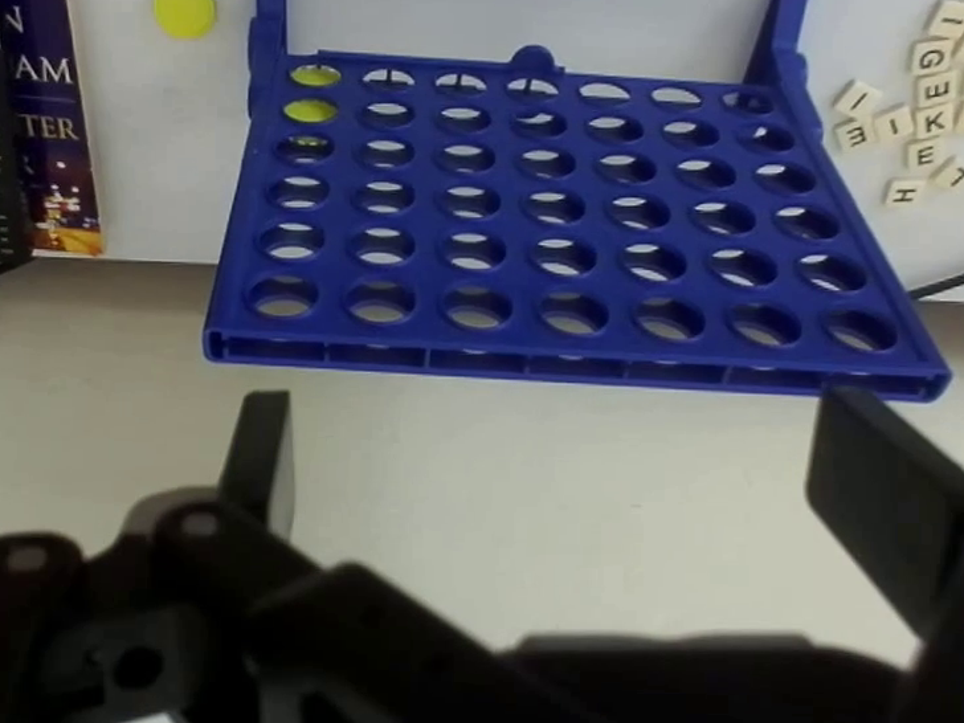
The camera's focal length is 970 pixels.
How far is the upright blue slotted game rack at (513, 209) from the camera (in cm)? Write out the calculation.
Real size ≈ 25.5 cm
Edge pixels: (247, 144), (844, 184)
Size in the image = √((844 - 247)² + (184 - 144)²) = 598 px
Distance = focal length · real size / size in the image = 970 · 25.5 / 598 = 41.4 cm
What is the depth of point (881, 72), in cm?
52.1
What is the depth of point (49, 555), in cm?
10.8
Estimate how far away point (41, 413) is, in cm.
59.4
